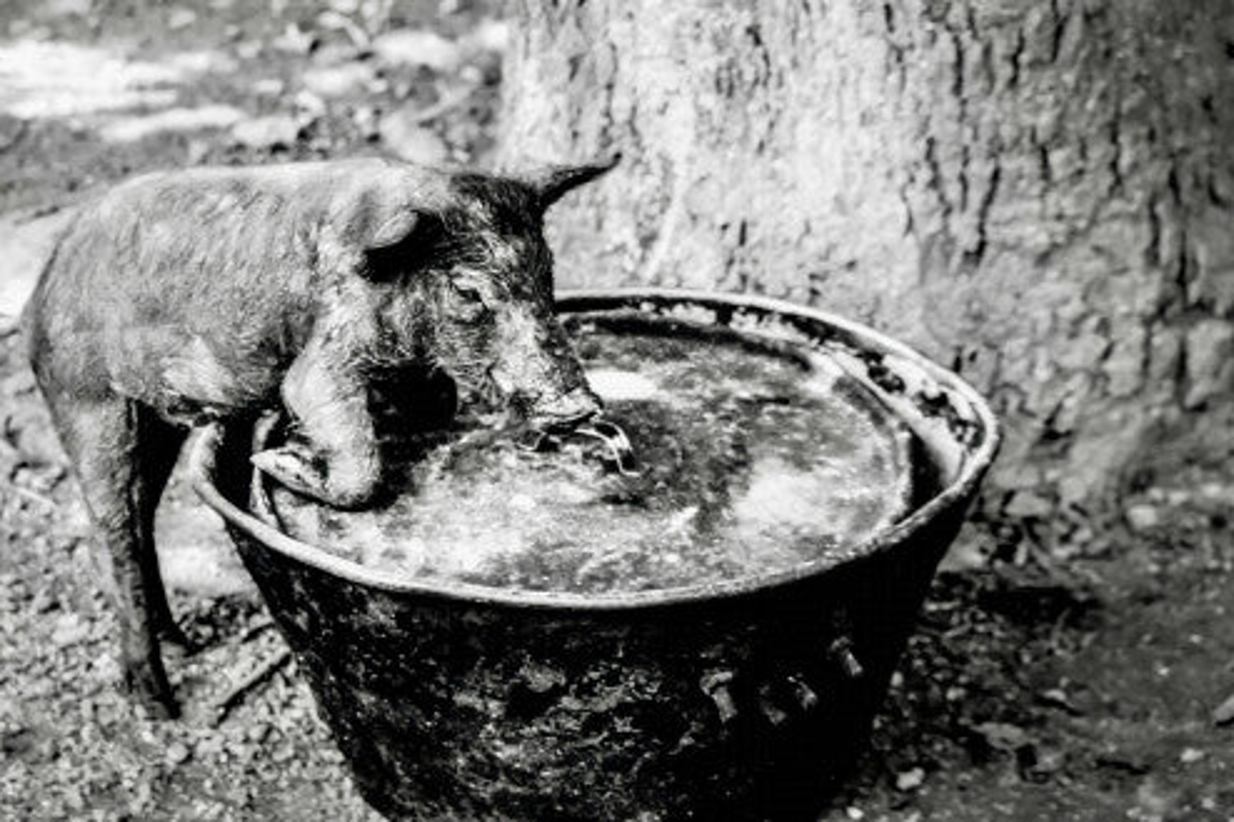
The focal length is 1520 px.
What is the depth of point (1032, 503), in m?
3.605
